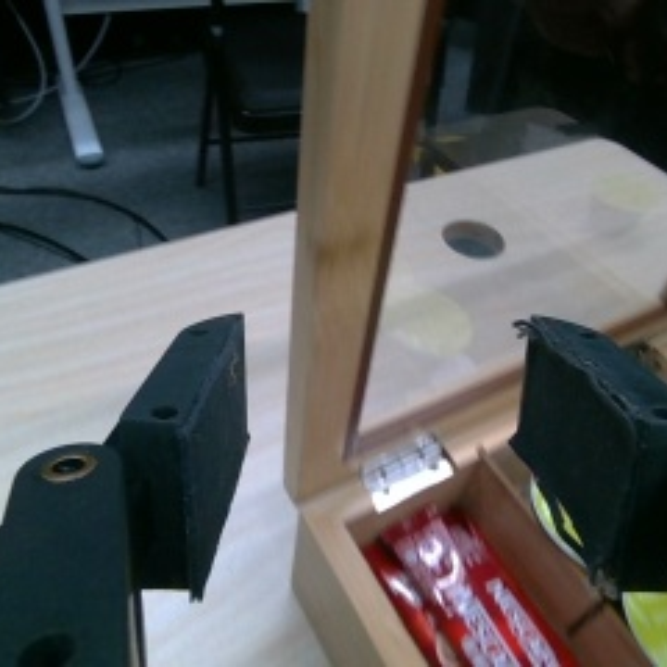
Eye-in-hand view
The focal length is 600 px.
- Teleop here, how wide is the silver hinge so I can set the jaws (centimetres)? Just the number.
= 1.7
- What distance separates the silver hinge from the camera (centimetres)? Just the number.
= 24.2
